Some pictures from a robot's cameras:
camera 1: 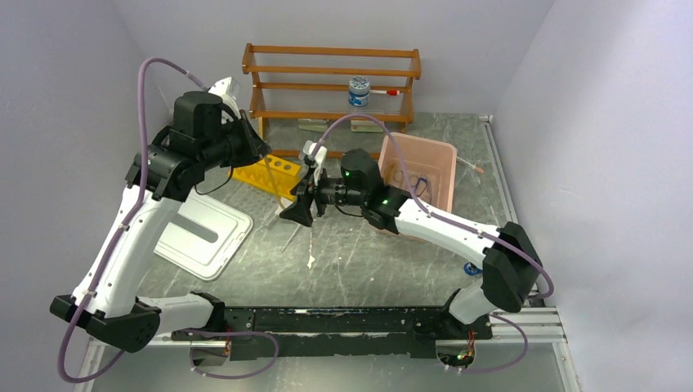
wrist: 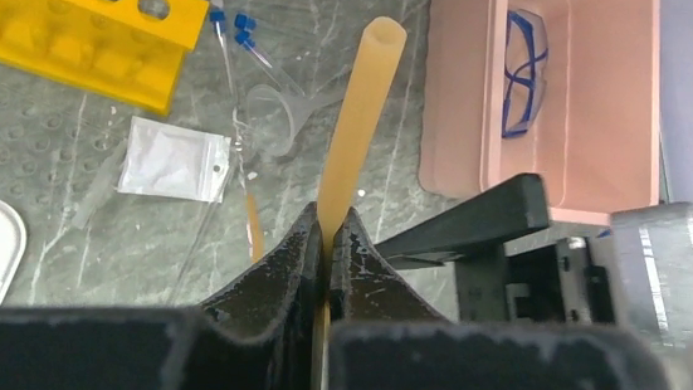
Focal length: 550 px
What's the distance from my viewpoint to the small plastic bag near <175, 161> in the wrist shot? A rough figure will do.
approximately 0.45 m

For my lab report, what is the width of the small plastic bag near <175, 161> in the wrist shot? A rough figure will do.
approximately 0.06 m

